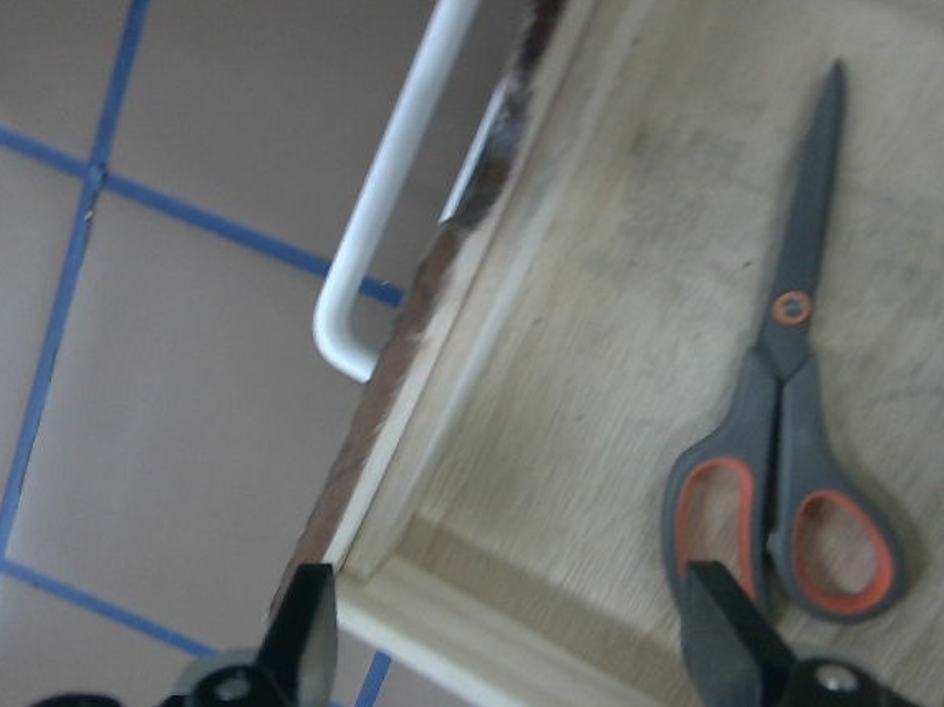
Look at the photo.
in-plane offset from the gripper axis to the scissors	9.4 cm to the right; 2.5 cm up
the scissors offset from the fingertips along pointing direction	9.4 cm
